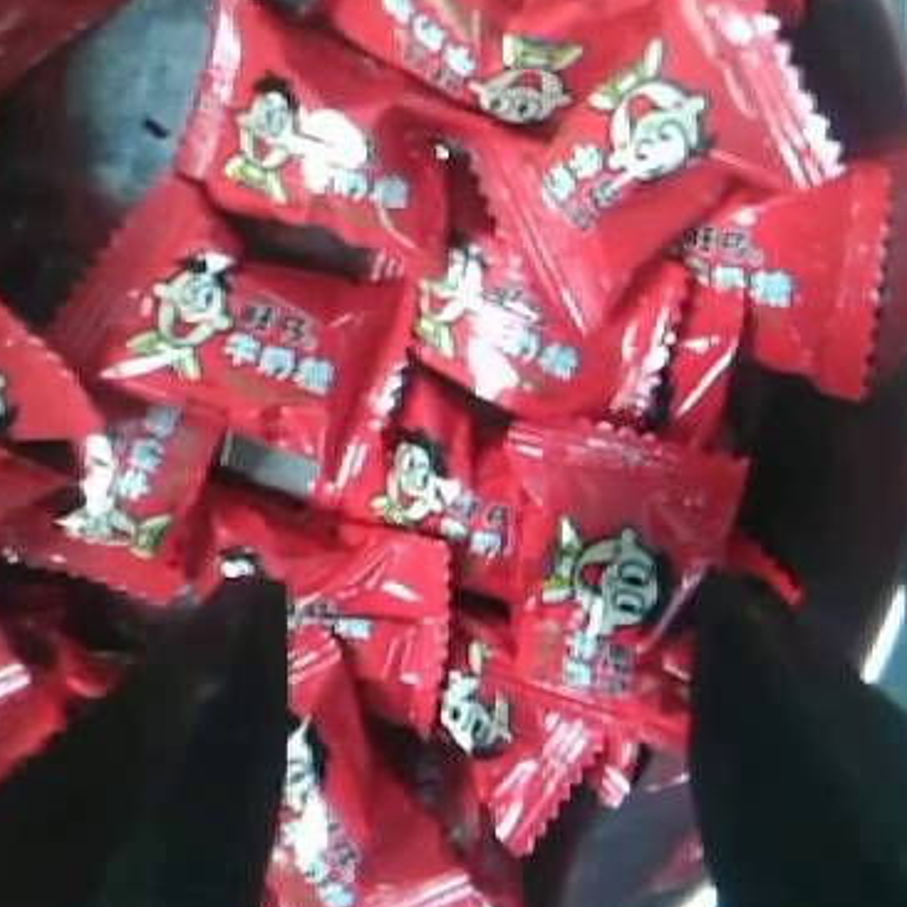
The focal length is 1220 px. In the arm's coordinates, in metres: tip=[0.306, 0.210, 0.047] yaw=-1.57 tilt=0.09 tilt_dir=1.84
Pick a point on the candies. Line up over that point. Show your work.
Candies: pixel (358, 162)
Spot straight below the gripper: (517, 472)
Gap right in the image ≈ -0.021 m
Gap up in the image ≈ 0.038 m
Image right, in the arm's axes = (cos(yaw), sin(yaw)) = (cos(-1.57), sin(-1.57)) = (0.001, -1.000)
Image up, in the arm's axes = (-sin(yaw), cos(yaw)) = (1.000, 0.001)
Move = gap right × image right + gap up × image up = -0.021 × (0.001, -1.000) + 0.038 × (1.000, 0.001) = (0.038, 0.021) m
Target = tip + move = (0.306, 0.210) + (0.038, 0.021) = (0.344, 0.231) m
Length of the move = √(0.038² + 0.021²) = 0.043 m
Already lined up (within 0.02 m)? 0.043 ≥ 0.02, so no
